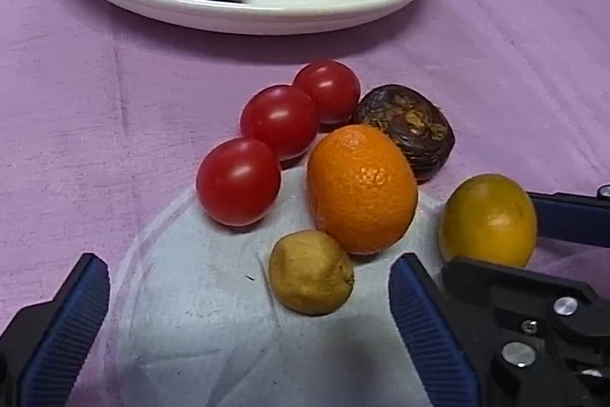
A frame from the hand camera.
If the image is read out row by row starting from the top, is the big orange at (361, 182) reached after the small brownish-yellow fruit at (311, 274)?
no
A caption banner slides in from one edge of the photo. From which edge, bottom or top, must it come to cover the big orange at (361, 182) before the small brownish-yellow fruit at (311, 274)?
top
